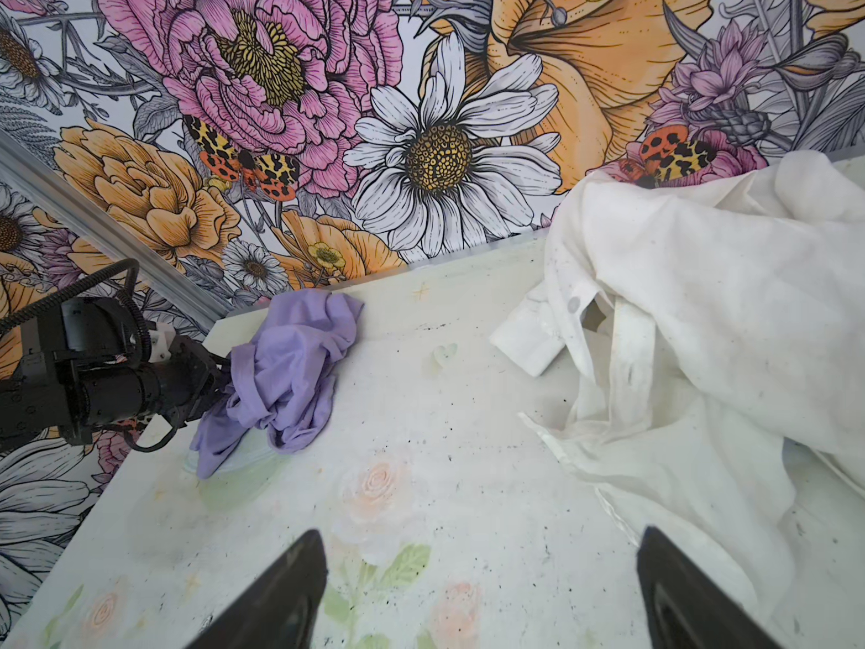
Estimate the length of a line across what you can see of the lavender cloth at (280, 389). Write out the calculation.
Actual size ≈ 13.7 cm
Edges: (231, 367), (331, 412)
Size in the image = sqrt((331 - 231)^2 + (412 - 367)^2) = 110 px
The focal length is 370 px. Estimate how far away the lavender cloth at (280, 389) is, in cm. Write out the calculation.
Depth = focal length * actual size / size in the image = 370 * 13.7 / 110 = 46.1 cm
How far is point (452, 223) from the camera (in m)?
0.580
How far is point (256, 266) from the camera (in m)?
0.717
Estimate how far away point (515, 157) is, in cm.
48.9
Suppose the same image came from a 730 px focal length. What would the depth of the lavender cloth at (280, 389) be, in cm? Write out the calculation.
Depth = focal length * actual size / size in the image = 730 * 13.7 / 110 = 90.9 cm
